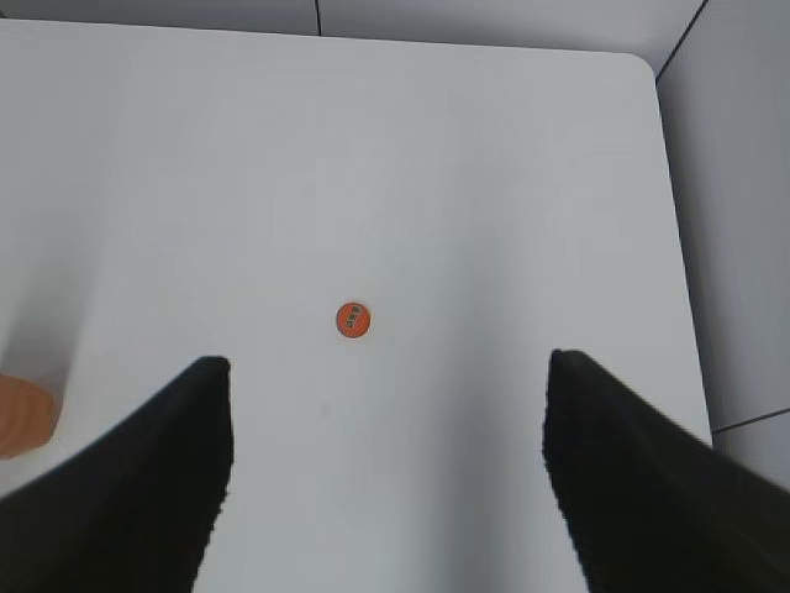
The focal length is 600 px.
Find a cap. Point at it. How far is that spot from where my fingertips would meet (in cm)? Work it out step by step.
Where the fingertips would meet: pixel (392, 401), depth ≈ 12.1 cm
Cap: pixel (352, 321), depth ≈ 52.8 cm
Forward = object depth − fingertip depth = 52.8 − 12.1 = 40.7 cm
Right of the fingertips ≈ -3.9 cm
Down from the fingertips ≈ 1.6 cm
Straight-line distance = √(forward² + right² + down²) = √(40.7² + (-3.9)² + 1.6²) = 40.9 cm
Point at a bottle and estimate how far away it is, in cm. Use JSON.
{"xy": [24, 418], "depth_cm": 45.3}
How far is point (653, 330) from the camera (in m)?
0.54
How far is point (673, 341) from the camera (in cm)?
53.1
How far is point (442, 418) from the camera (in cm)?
50.3
